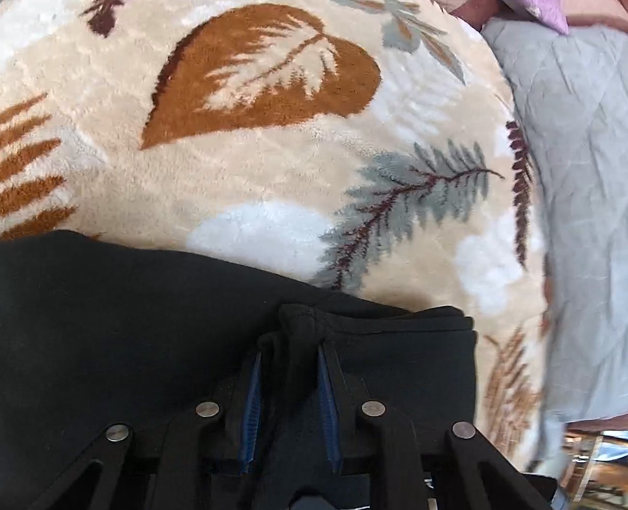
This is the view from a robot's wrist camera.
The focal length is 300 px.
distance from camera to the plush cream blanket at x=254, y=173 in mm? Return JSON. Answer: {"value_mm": 136}
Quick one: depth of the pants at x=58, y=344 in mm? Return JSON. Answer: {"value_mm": 74}
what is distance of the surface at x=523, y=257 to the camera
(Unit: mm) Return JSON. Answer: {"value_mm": 258}
